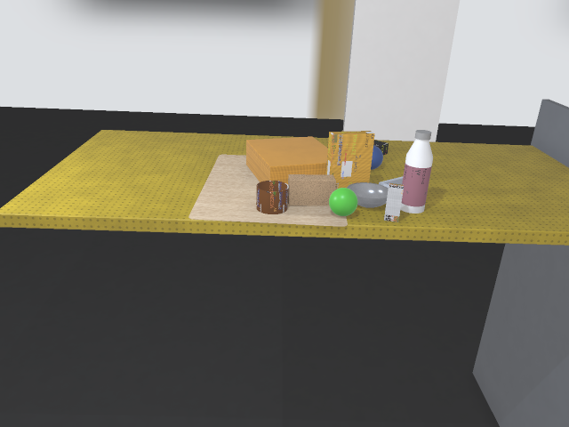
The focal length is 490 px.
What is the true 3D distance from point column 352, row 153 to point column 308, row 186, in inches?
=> 5
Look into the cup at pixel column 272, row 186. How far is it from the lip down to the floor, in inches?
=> 2
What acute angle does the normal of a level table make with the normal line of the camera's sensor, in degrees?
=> 66
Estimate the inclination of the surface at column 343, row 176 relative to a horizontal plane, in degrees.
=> 90
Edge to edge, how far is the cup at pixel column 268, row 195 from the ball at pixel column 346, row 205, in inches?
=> 3
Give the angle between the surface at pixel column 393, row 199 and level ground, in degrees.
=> 90
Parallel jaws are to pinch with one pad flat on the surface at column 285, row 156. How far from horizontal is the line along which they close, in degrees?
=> 90
